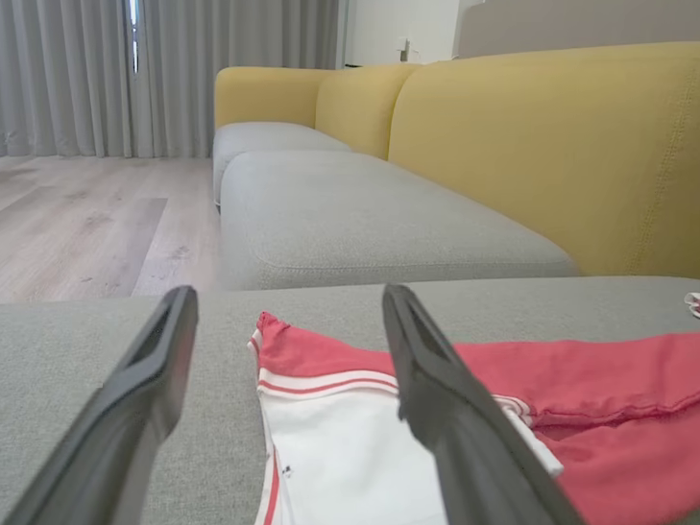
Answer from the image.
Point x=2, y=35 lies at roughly 2888 millimeters from the camera.
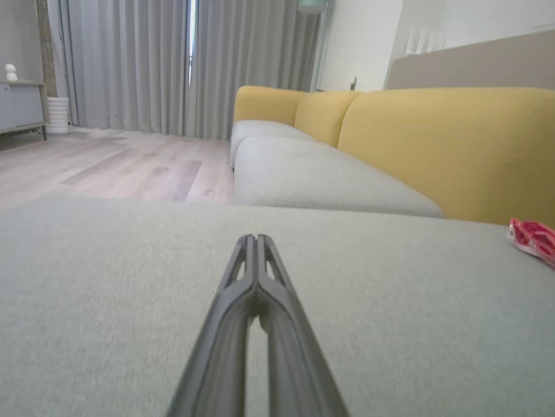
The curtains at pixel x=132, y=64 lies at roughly 3226 millimeters from the camera.
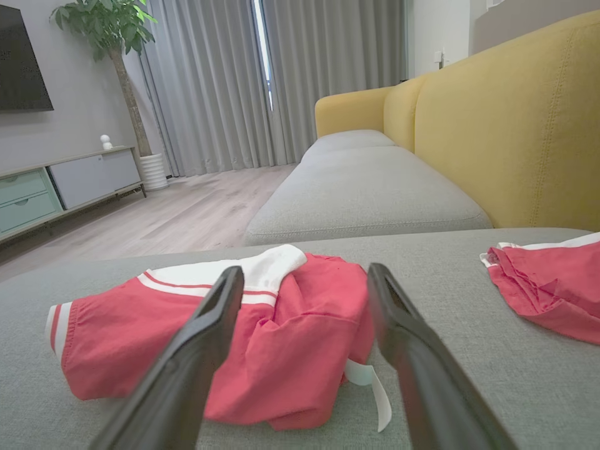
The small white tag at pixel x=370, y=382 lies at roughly 213 millimeters from the camera.
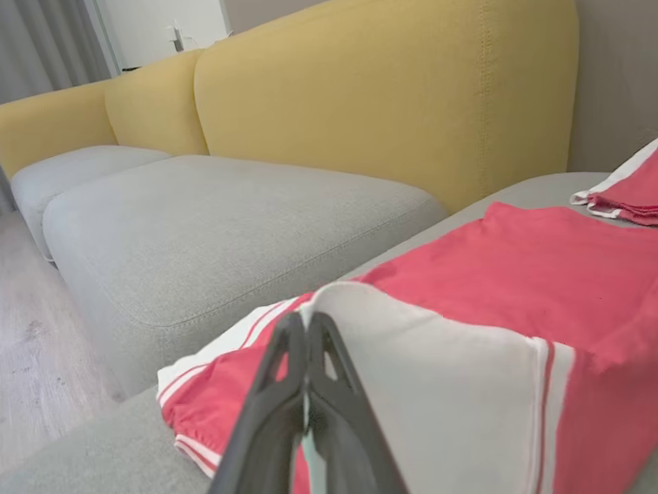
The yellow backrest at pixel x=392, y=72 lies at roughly 792 millimeters from the camera.
